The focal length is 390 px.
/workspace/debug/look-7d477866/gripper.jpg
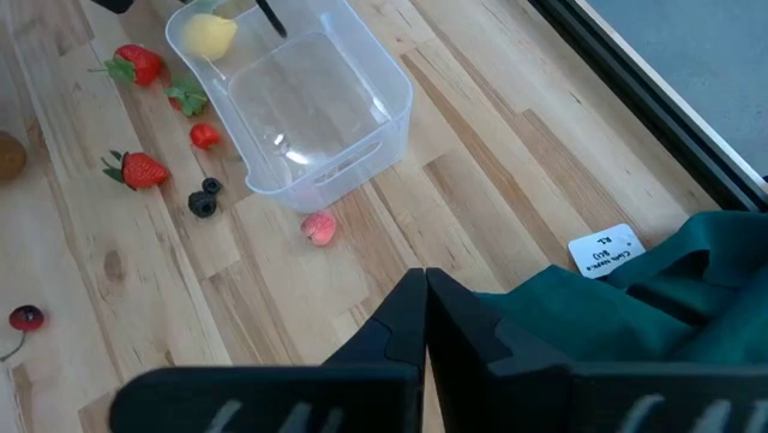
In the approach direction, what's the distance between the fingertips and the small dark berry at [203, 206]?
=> 24.4 centimeters
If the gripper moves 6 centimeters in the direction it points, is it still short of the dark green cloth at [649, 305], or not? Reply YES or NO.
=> YES
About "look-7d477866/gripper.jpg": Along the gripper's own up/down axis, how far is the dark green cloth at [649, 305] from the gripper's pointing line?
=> down 9.4 centimeters
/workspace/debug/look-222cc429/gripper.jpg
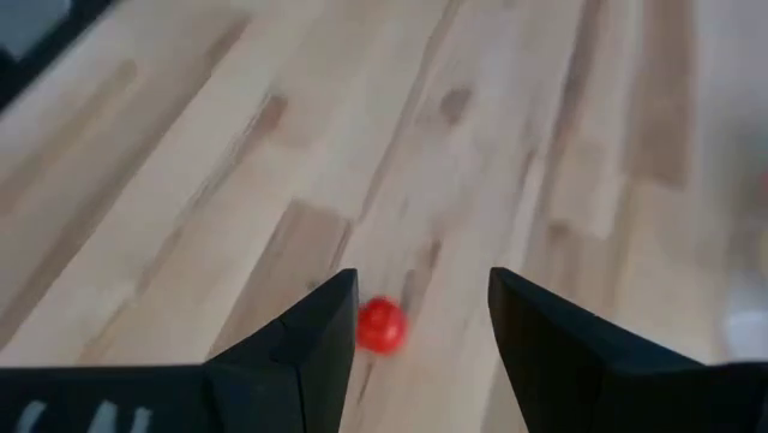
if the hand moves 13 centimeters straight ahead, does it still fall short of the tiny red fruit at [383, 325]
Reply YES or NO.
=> NO
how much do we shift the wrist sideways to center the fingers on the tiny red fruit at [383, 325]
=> left 1.2 centimeters
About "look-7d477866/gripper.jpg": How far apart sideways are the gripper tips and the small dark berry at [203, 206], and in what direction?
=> left 18.2 centimeters
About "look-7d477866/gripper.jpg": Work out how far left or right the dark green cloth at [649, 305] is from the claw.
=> right 16.9 centimeters
